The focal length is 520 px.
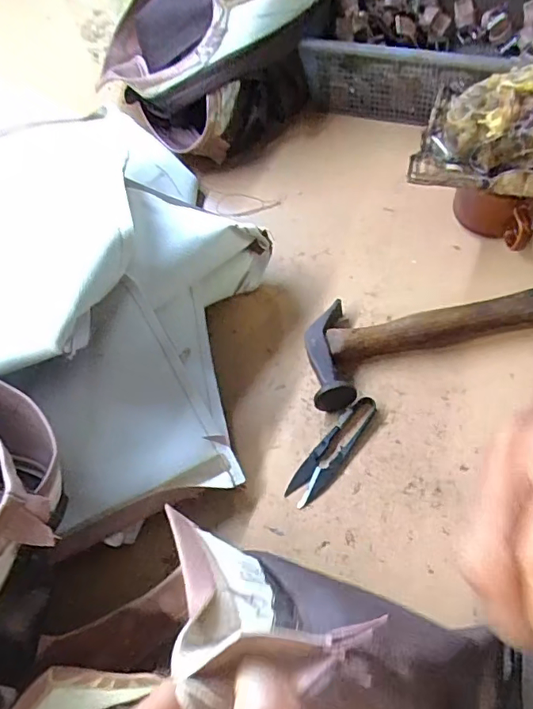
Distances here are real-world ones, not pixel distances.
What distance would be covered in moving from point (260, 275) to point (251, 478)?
0.19m

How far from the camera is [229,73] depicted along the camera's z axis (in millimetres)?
504

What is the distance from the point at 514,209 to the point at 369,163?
0.570ft

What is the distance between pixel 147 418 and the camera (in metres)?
0.38

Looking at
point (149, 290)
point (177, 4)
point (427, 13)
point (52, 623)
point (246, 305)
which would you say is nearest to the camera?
point (52, 623)

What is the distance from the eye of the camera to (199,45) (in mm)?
507

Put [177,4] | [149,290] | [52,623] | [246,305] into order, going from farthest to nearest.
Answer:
[177,4]
[246,305]
[149,290]
[52,623]

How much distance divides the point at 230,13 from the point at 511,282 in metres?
0.35

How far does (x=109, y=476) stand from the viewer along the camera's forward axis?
36.2 cm

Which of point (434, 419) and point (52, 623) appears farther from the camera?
point (434, 419)

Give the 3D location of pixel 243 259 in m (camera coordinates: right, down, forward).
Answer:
(-0.020, -0.083, 0.473)

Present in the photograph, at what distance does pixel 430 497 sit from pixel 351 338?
0.14 m

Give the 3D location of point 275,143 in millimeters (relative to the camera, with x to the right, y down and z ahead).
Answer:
(11, -224, 570)

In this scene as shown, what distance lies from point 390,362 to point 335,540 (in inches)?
6.01

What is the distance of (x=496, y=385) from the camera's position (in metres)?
0.41

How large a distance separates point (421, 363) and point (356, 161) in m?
0.25

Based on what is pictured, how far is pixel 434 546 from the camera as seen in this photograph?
1.150 feet

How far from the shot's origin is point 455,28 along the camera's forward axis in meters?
0.62

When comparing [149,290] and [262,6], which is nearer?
[149,290]

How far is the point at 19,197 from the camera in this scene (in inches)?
17.51

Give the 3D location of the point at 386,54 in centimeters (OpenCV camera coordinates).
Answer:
(11.4, -28.1, 50.0)

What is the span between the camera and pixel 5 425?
33.5 cm

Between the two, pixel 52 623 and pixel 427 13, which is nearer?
pixel 52 623
